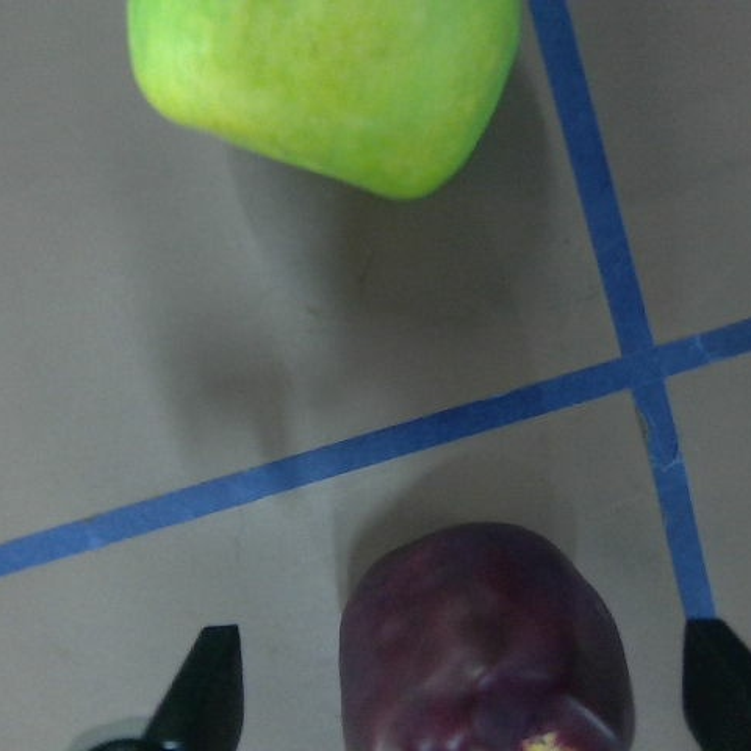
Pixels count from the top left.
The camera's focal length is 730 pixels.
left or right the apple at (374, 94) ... left
